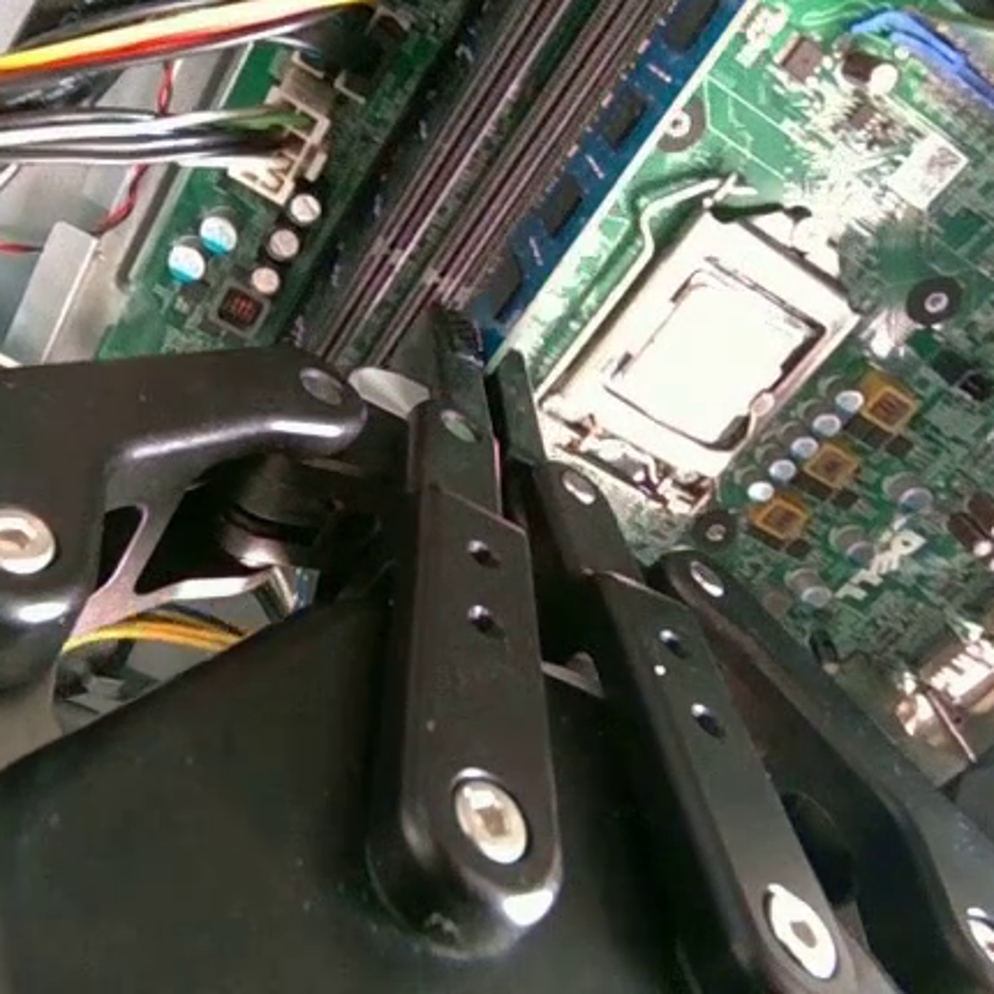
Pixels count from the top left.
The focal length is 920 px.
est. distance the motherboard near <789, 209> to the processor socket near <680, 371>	4.1 centimeters
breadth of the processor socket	5.6 centimeters
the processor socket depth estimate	20.6 centimeters
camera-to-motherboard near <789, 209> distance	19.1 centimeters
